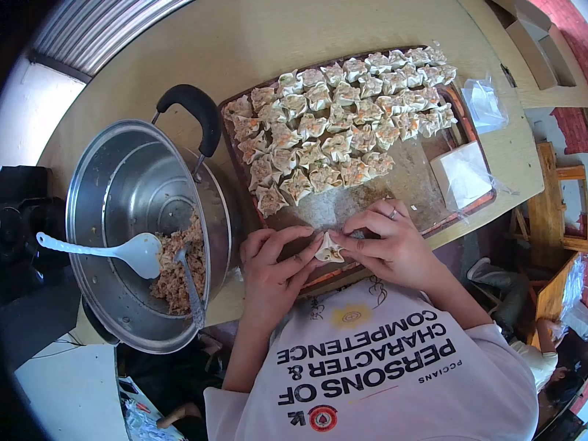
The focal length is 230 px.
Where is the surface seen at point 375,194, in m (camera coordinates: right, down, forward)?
(0.108, -0.035, 0.285)

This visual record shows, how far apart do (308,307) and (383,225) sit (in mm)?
176

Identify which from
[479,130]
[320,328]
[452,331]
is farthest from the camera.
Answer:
[479,130]

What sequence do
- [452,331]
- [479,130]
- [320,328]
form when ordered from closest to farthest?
[452,331] < [320,328] < [479,130]

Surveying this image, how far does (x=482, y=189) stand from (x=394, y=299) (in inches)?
8.24

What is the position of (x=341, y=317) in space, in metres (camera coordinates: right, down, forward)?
(0.055, 0.119, 0.253)

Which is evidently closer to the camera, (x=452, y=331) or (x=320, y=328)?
(x=452, y=331)

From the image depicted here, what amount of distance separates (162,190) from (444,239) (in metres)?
0.46

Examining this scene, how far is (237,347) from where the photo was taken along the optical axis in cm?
29.3

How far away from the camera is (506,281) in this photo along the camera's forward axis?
0.99 meters

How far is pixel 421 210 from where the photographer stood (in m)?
0.28

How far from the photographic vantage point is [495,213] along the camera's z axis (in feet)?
0.91

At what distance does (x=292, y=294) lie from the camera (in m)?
0.27

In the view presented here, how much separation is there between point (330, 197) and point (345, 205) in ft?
0.07

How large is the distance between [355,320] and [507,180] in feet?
1.24

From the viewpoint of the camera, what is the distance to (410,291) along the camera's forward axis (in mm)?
263

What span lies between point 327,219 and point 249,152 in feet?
0.43

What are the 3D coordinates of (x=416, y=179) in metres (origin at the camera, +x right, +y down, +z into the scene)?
(0.168, -0.059, 0.278)

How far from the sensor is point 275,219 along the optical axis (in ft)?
0.98

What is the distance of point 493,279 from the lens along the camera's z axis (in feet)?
3.56

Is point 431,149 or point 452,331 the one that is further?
point 431,149

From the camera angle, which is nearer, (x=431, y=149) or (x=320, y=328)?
(x=320, y=328)

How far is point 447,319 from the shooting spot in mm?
199
